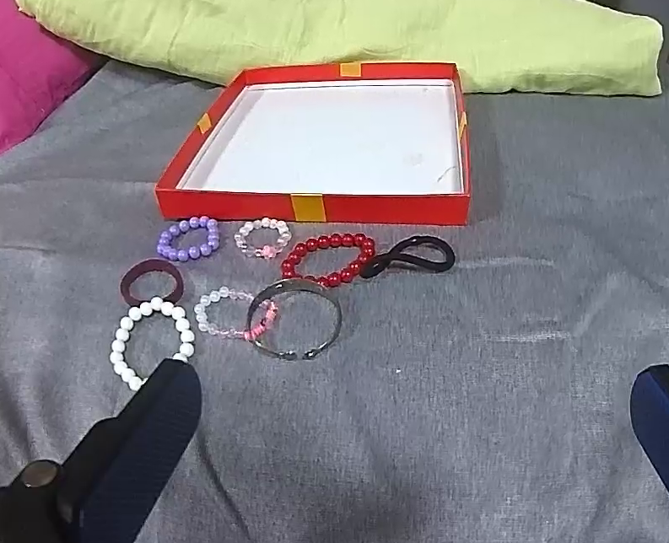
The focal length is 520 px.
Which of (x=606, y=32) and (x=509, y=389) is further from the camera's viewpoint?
(x=606, y=32)

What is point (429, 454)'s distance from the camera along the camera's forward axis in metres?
0.273

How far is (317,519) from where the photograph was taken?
0.836ft

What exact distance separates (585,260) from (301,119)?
0.332 metres

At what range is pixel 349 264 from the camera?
1.209 ft

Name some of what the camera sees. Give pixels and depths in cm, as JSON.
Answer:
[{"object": "empty red tray", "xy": [320, 142], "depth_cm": 50.6}]

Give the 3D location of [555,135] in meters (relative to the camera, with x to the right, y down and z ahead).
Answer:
(0.234, -0.144, 0.504)

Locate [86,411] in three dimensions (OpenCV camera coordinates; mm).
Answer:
(-167, 95, 311)

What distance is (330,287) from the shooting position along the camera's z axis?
1.194 ft

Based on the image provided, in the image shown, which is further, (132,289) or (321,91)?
(321,91)

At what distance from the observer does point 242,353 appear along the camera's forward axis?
1.085 feet

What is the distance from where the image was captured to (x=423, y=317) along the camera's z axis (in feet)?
1.107

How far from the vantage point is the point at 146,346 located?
0.342 meters

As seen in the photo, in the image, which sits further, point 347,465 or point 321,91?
point 321,91

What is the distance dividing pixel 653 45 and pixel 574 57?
0.113 m

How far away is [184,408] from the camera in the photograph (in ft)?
0.348

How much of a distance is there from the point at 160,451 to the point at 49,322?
32.6 cm

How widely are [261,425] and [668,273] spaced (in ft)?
1.027
